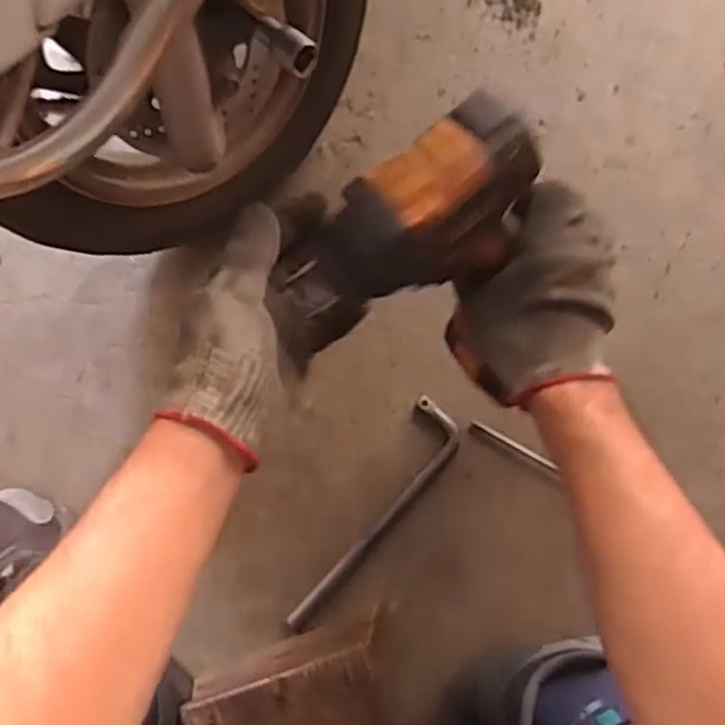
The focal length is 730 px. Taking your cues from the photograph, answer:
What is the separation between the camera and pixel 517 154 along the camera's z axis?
0.39 m

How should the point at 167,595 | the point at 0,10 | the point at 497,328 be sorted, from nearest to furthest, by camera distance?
the point at 0,10, the point at 167,595, the point at 497,328

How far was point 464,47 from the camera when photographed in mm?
784

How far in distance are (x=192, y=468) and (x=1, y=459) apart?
0.46m

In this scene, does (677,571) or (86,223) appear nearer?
(677,571)

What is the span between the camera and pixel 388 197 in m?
0.39

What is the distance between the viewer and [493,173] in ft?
1.28

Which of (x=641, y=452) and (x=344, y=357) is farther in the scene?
(x=344, y=357)

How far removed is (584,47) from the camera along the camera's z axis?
77.7cm

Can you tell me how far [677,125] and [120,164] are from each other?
1.808ft

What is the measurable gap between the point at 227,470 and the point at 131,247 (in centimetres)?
35.4

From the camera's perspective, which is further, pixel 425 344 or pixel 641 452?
pixel 425 344

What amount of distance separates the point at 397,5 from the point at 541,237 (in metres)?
0.47

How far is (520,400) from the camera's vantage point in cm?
45.4

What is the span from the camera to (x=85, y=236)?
611mm

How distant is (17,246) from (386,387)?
40.4cm

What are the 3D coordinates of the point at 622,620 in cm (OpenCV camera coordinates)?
(13.3, 13.2, 36.3)

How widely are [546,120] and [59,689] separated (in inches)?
27.12

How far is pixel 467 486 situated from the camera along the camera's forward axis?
68.3 cm

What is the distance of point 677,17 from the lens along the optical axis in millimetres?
780

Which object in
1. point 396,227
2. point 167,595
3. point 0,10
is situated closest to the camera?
point 0,10

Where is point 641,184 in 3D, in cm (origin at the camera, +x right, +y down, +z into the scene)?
(28.4, -18.0, 74.7)

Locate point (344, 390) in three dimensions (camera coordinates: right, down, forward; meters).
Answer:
(-0.017, 0.027, 0.707)
